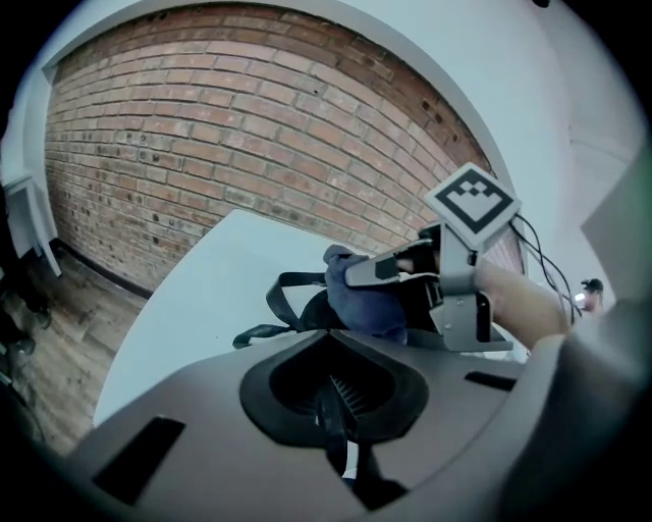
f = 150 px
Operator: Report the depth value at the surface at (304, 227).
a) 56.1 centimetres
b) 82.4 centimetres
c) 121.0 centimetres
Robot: a) 56.1 centimetres
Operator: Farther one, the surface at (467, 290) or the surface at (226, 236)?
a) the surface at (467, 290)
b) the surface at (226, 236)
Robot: b) the surface at (226, 236)
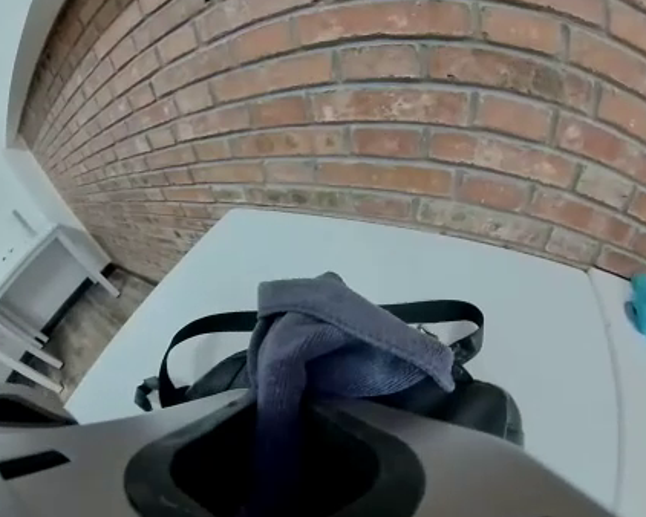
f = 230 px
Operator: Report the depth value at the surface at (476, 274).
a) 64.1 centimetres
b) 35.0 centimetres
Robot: b) 35.0 centimetres
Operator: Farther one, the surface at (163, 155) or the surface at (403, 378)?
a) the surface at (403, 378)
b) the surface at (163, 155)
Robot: b) the surface at (163, 155)
